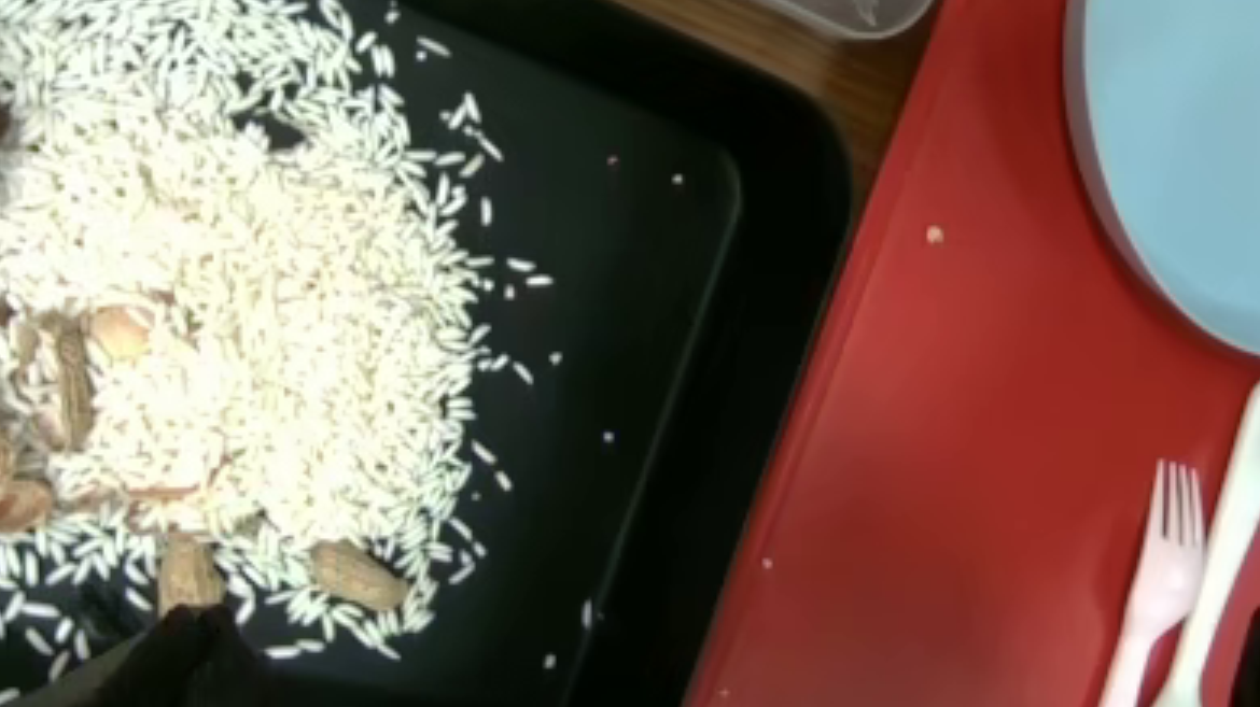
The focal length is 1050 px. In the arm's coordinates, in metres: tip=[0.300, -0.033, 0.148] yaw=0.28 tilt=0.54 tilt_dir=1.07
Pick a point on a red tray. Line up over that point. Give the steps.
Red tray: at (1012, 379)
Where the gripper would land: (479, 385)
Offset right in the picture ≈ 0.151 m
Offset up in the picture ≈ -0.008 m
Picture right, in the arm's axes = (cos(yaw), sin(yaw)) = (cos(0.28), sin(0.28)) = (0.961, 0.276)
Picture up, in the arm's axes = (-sin(yaw), cos(yaw)) = (-0.276, 0.961)
Move = offset right × picture right + offset up × picture up = 0.151 × (0.961, 0.276) + (-0.008) × (-0.276, 0.961) = (0.147, 0.034) m
New position = tip + move = (0.300, -0.033) + (0.147, 0.034) = (0.447, 0.001) m
Distance to move = √(0.147² + 0.034²) = 0.151 m
Lined up to begin with (within 0.02 m)? 0.151 ≥ 0.02, so no
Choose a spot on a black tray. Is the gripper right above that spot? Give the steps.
Black tray: at (673, 185)
Where the gripper would land: (479, 385)
Offset right in the picture ≈ 0.047 m
Offset up in the picture ≈ 0.046 m
Picture right, in the arm's axes = (cos(yaw), sin(yaw)) = (cos(0.28), sin(0.28)) = (0.961, 0.276)
Picture up, in the arm's axes = (-sin(yaw), cos(yaw)) = (-0.276, 0.961)
Move = offset right × picture right + offset up × picture up = 0.047 × (0.961, 0.276) + 0.046 × (-0.276, 0.961) = (0.032, 0.057) m
New position = tip + move = (0.300, -0.033) + (0.032, 0.057) = (0.332, 0.024) m
Distance to move = √(0.032² + 0.057²) = 0.065 m
Lined up (within 0.02 m)? 0.065 ≥ 0.02, so no
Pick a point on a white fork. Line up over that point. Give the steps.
White fork: at (1171, 563)
Where the gripper would land: (479, 385)
Offset right in the picture ≈ 0.211 m
Offset up in the picture ≈ -0.069 m
Picture right, in the arm's axes = (cos(yaw), sin(yaw)) = (cos(0.28), sin(0.28)) = (0.961, 0.276)
Picture up, in the arm's axes = (-sin(yaw), cos(yaw)) = (-0.276, 0.961)
Move = offset right × picture right + offset up × picture up = 0.211 × (0.961, 0.276) + (-0.069) × (-0.276, 0.961) = (0.222, -0.008) m
New position = tip + move = (0.300, -0.033) + (0.222, -0.008) = (0.522, -0.041) m
Distance to move = √(0.222² + (-0.008)²) = 0.222 m
Lined up to begin with (within 0.02 m)? 0.222 ≥ 0.02, so no
